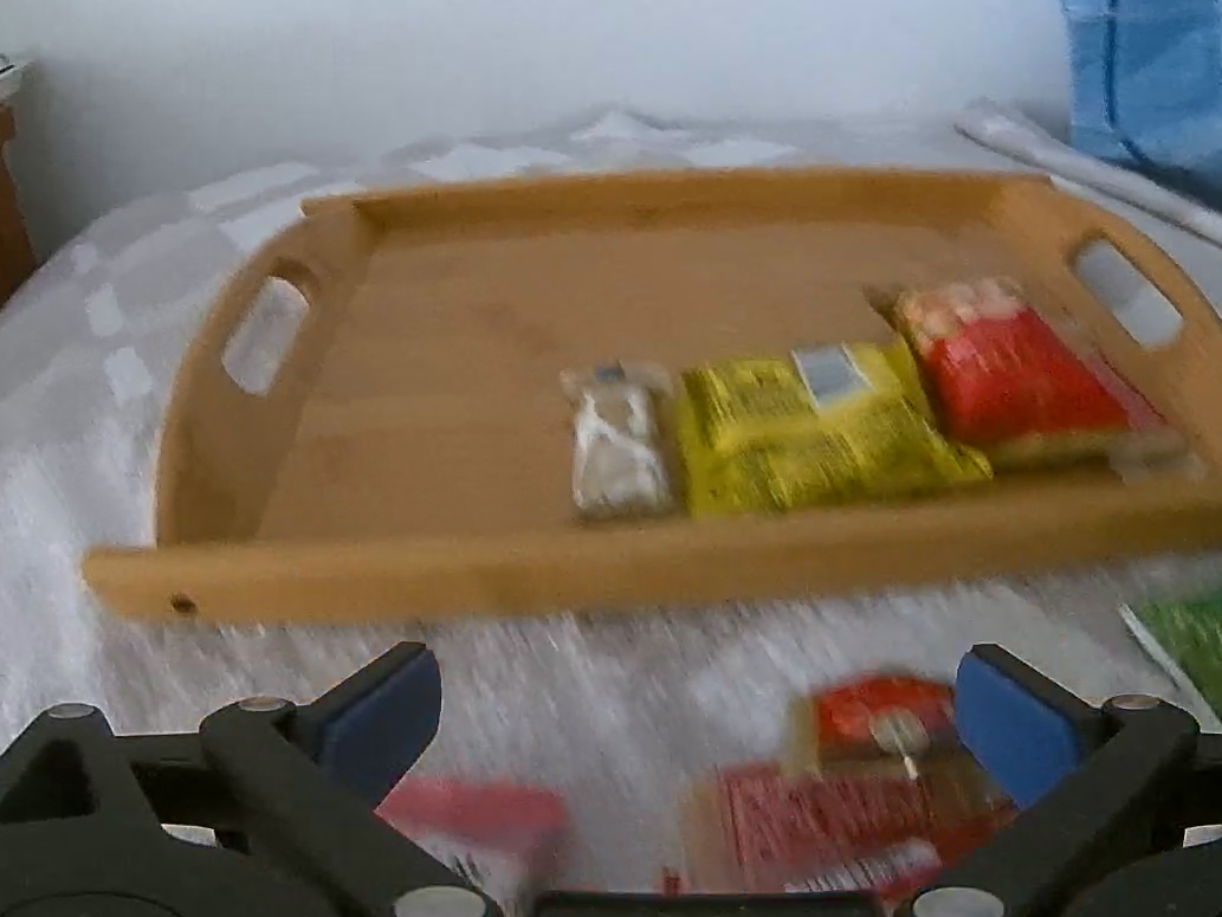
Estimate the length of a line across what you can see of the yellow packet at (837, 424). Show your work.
Physical size: about 7.2 cm
Edges: (678, 443), (928, 414)
Size in the image = sqrt((928 - 678)^2 + (443 - 414)^2) = 252 px
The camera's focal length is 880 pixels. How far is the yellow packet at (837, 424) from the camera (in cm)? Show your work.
Distance = focal length * physical size / size in the image = 880 * 7.2 / 252 = 25.1 cm
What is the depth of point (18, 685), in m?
0.198
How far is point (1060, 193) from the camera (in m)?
0.382
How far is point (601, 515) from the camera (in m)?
0.230
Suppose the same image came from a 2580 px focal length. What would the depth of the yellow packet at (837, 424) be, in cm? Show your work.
Distance = focal length * physical size / size in the image = 2580 * 7.2 / 252 = 73.7 cm
